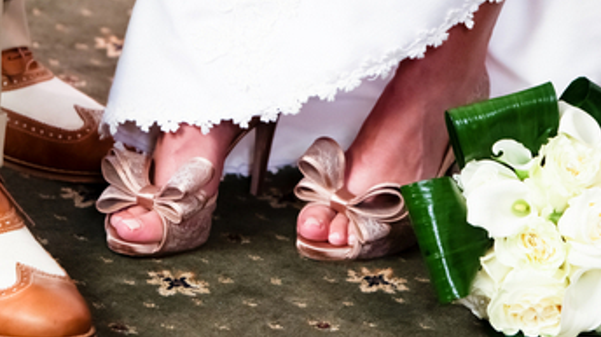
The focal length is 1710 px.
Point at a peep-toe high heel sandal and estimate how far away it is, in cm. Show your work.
Pixel: (172, 196)
Edges: (105, 222), (268, 156)
Apparent size = √((268 − 105)² + (222 − 156)²) = 176 px
Actual size ≈ 15.2 cm
Distance from the camera = focal length × actual size ÷ apparent size = 1710 × 15.2 ÷ 176 = 147.7 cm
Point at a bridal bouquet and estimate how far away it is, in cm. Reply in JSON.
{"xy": [561, 219], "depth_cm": 137.2}
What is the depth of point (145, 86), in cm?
151.8
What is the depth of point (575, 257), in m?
1.358
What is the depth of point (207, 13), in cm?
150.4
